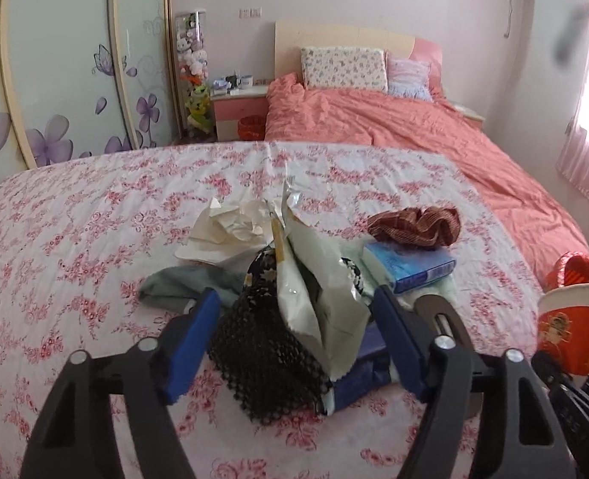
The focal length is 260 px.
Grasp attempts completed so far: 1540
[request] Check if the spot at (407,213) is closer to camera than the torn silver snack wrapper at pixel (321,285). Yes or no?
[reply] no
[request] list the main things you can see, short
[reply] Gripper fingers, pile of wrappers and cloths, floral tablecloth, bed, pillows, nightstand, wardrobe doors.
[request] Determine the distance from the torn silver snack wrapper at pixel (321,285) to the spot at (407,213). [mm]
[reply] roughly 130 mm
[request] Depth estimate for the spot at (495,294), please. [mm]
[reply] roughly 210 mm
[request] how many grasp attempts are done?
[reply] 1540 grasp attempts
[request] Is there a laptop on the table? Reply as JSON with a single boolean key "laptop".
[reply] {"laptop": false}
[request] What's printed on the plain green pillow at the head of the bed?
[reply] No plain green pillow; they're patterned, mostly white and pinkish.
